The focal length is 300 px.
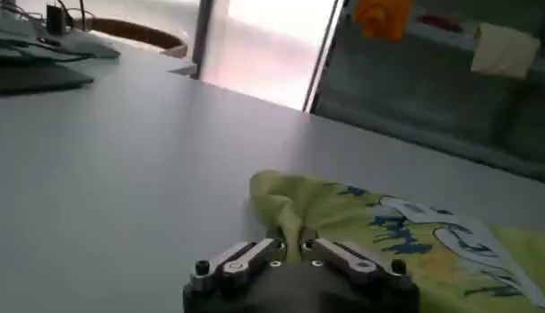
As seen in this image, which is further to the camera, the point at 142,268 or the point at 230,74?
the point at 230,74

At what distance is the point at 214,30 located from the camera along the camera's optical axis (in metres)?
1.737

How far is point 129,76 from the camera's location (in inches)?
21.33

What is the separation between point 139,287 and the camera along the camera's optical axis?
6.28 inches

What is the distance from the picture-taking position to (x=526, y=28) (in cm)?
135.0

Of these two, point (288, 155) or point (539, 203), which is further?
point (539, 203)

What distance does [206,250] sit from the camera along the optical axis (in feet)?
0.649

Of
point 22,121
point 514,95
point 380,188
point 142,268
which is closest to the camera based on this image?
point 142,268

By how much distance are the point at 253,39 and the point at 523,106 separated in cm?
137.9

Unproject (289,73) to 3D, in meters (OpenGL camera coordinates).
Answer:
(0.102, 0.484, -1.730)

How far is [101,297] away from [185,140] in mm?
223

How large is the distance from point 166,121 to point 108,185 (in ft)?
0.557

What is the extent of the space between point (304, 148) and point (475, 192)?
0.283 m

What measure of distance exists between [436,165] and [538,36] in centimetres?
133.4

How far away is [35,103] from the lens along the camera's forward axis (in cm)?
33.5

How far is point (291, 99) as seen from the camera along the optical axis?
70.00 inches

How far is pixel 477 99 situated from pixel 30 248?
1.760m

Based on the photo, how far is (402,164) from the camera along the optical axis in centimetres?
49.1

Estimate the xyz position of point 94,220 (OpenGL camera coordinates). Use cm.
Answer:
(-11.9, -4.3, -19.6)

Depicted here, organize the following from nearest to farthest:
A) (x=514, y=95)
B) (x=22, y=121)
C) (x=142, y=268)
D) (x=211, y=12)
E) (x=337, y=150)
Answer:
(x=142, y=268) → (x=22, y=121) → (x=337, y=150) → (x=514, y=95) → (x=211, y=12)

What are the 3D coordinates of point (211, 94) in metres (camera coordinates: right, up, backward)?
(-0.119, 0.119, -0.575)

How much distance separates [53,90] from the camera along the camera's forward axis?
0.383m

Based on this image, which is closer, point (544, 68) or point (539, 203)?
point (539, 203)
